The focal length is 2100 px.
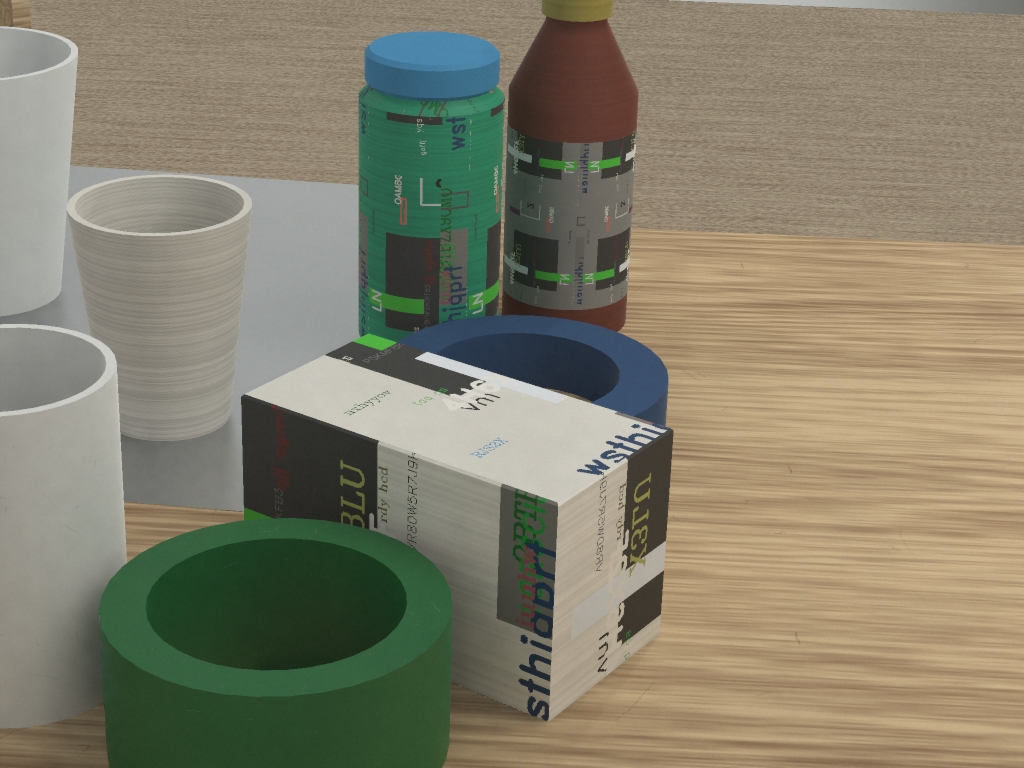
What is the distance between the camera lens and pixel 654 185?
13.103 feet

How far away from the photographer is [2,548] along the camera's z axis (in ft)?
1.999

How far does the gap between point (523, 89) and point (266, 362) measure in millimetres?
158

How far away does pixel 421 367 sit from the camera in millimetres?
700

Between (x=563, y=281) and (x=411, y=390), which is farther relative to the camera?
(x=563, y=281)

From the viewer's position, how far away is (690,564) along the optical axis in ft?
2.427

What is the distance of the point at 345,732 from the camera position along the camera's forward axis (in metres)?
0.579

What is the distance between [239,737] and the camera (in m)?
0.573

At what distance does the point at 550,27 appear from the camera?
88.0 centimetres

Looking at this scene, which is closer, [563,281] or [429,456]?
[429,456]

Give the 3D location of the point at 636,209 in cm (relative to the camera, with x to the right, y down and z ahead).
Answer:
(22.9, -32.1, 386.7)

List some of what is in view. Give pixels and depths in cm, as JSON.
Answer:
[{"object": "bottle", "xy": [570, 171], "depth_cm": 88.6}, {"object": "jar", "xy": [429, 182], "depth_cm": 84.8}]

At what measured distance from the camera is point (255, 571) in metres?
0.652

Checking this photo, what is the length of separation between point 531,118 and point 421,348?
113 millimetres

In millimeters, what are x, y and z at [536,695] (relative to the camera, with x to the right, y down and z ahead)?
(8, 96, 644)

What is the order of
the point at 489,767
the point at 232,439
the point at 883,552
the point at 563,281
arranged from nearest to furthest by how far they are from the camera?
the point at 489,767, the point at 883,552, the point at 232,439, the point at 563,281

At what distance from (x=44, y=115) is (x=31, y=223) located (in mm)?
49

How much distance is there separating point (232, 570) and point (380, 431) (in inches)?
2.47
